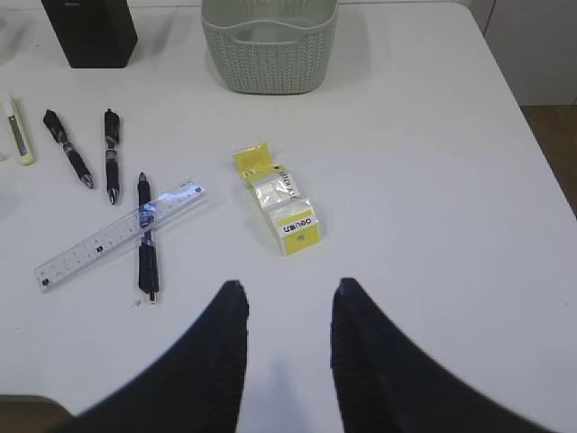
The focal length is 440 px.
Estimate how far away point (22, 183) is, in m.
0.456
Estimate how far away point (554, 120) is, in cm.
154.1
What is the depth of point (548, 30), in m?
1.305
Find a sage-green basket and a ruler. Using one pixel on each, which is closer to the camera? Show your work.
Sage-green basket: at (269, 45), depth ≈ 47.2 cm
Ruler: at (155, 212), depth ≈ 41.2 cm
Compare the depths: 41.2 < 47.2
Closer to the camera: ruler
